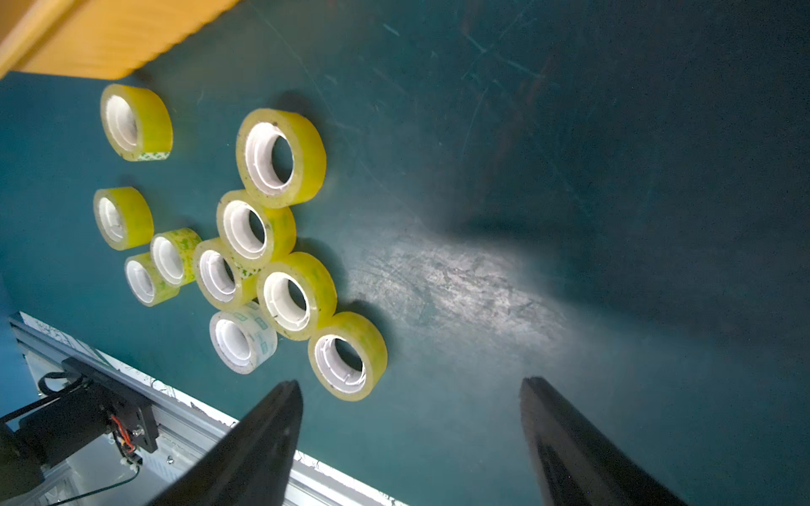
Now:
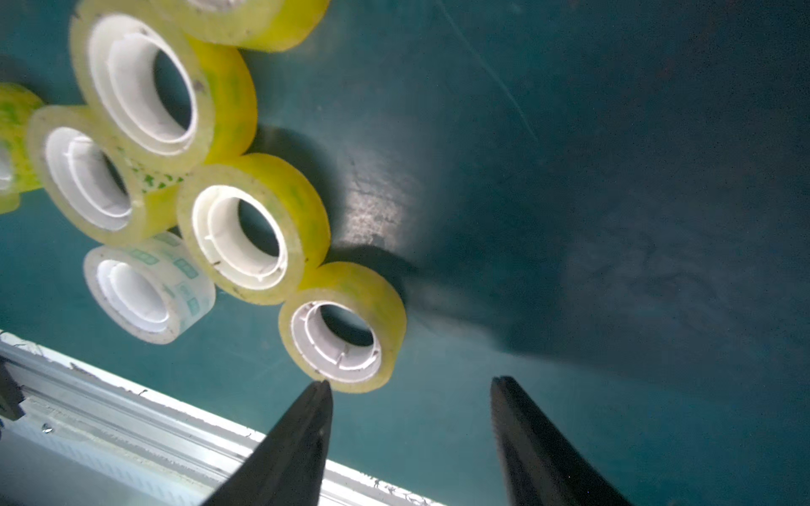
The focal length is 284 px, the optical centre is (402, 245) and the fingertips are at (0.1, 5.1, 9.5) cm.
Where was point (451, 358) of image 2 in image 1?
[419, 376]
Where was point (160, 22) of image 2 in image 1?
[252, 202]
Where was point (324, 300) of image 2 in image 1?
[331, 334]
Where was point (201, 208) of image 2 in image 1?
[268, 285]
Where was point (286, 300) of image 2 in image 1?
[311, 336]
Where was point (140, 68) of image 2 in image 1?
[243, 218]
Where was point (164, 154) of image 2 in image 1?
[252, 258]
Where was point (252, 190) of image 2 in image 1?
[291, 273]
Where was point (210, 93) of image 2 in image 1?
[272, 228]
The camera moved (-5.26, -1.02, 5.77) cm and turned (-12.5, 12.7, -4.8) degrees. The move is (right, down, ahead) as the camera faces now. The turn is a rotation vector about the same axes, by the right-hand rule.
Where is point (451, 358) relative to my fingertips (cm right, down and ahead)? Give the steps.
Match in image 1: (419, 376)
Lens distortion: small
With the camera's turn undone = (419, 376) rotated by (12.5, -12.7, 4.8) degrees = (349, 306)
Parallax in x = 349 - 451 = -102 px
Pixels from centre = 349 - 402 = -53 px
Depth = (focal length × move right - pixels from centre × move ahead) / parallax = (284 × (-5.26) - (-53) × 5.77) / (-102) = (-1493.84 - (-305.81)) / (-102) = -1188.03 / (-102) = 11.6 cm
Right of the camera ≈ 2.0 cm
Down from the camera ≈ 4.3 cm
Offset = (right, down, depth) - fingertips = (2.0, 4.3, 11.6) - (0.1, 5.1, 9.5) = (1.9, -0.8, 2.1) cm
Would the fingertips close on that exact spot? no
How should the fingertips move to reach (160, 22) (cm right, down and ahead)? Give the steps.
Match in image 1: (252, 202)
Lens distortion: small, but non-square pixels can throw off triangulation
Depth ≈ 7.7 cm
Right of the camera ≈ -6.6 cm
Down from the camera ≈ -5.6 cm
Offset = (right, down, depth) - fingertips = (-6.6, -5.6, 7.7) - (0.1, 5.1, 9.5) = (-6.7, -10.7, -1.8) cm
Would the fingertips close on that exact spot? no
